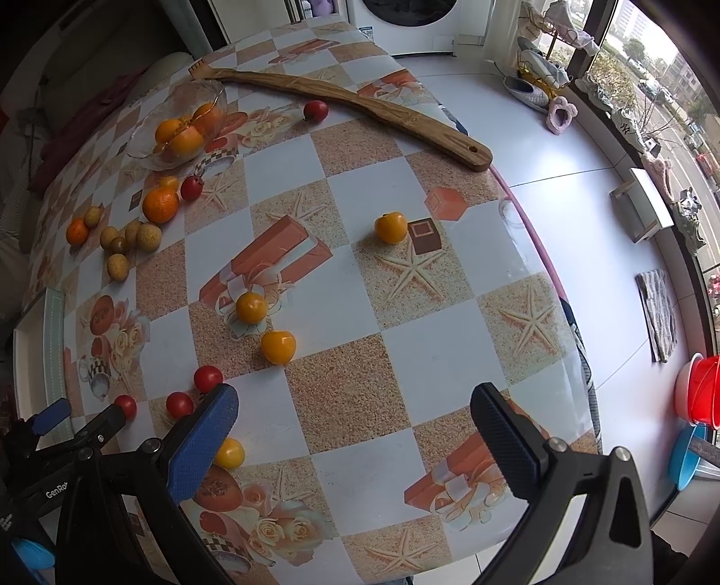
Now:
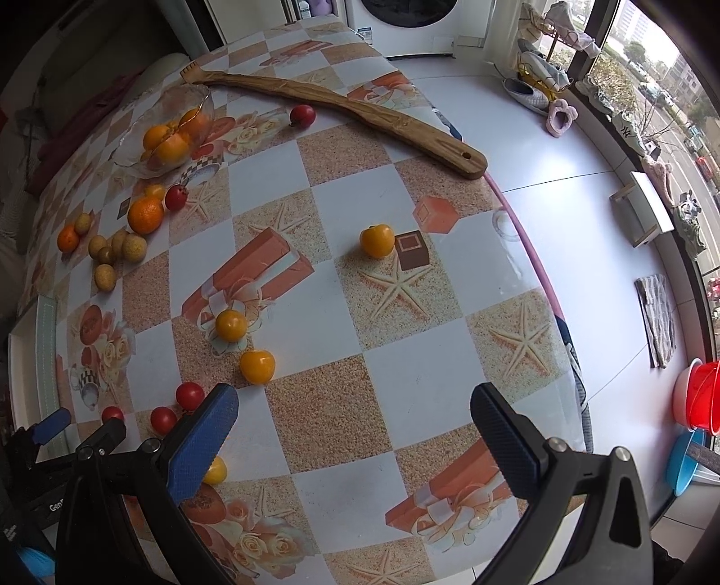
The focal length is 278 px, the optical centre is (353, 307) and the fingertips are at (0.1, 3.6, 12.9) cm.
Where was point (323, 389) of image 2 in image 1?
[343, 368]
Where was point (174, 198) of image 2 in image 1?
[190, 188]
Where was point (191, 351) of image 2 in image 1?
[209, 335]
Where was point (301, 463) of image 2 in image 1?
[320, 443]
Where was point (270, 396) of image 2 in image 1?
[290, 377]
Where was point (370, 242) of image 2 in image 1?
[384, 229]
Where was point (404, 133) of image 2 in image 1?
[413, 128]
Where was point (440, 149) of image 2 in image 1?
[448, 143]
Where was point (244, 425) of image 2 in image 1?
[262, 406]
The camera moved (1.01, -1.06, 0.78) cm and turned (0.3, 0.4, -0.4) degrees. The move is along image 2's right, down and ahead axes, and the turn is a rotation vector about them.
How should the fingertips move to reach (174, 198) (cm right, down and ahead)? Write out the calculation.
Match in image 1: (190, 188)
Lens distortion: too large to triangulate
Depth ≈ 18.9 cm
Right of the camera ≈ -15.4 cm
Down from the camera ≈ -9.4 cm
Offset = (right, down, depth) − fingertips = (-15.4, -9.4, 18.9) − (0.1, 3.6, 12.9) = (-15.5, -13.0, 6.0) cm
Between the fingers? no
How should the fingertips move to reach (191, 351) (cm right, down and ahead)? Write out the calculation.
Match in image 1: (209, 335)
Lens distortion: too large to triangulate
Depth ≈ 17.1 cm
Right of the camera ≈ -11.4 cm
Down from the camera ≈ 3.1 cm
Offset = (right, down, depth) − fingertips = (-11.4, 3.1, 17.1) − (0.1, 3.6, 12.9) = (-11.5, -0.5, 4.2) cm
Between the fingers? no
